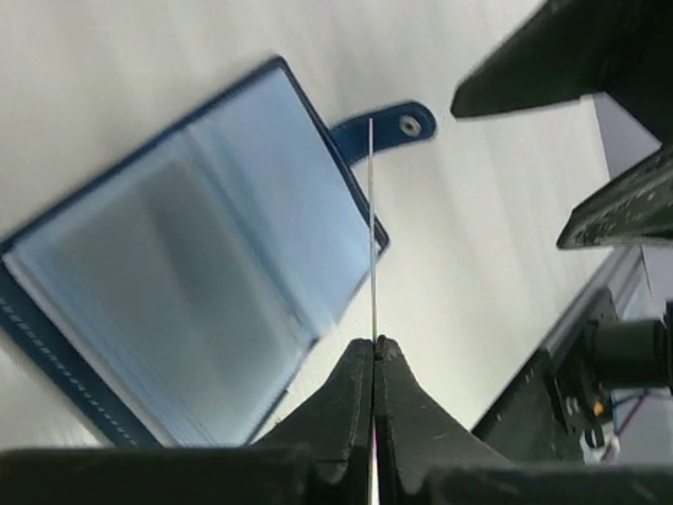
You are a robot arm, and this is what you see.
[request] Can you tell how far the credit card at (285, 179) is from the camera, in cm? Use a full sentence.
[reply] Measured from the camera, the credit card at (285, 179) is 23.4 centimetres away.
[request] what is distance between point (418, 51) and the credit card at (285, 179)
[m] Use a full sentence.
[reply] In the real scene, point (418, 51) and the credit card at (285, 179) are separated by 0.163 metres, point to point.
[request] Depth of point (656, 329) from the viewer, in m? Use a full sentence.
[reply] The estimated depth of point (656, 329) from the camera is 0.444 metres.
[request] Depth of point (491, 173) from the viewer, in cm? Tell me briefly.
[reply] In camera coordinates, point (491, 173) has a depth of 40.8 centimetres.
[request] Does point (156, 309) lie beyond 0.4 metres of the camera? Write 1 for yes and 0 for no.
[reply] 0
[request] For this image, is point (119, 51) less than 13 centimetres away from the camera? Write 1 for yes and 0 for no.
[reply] 0
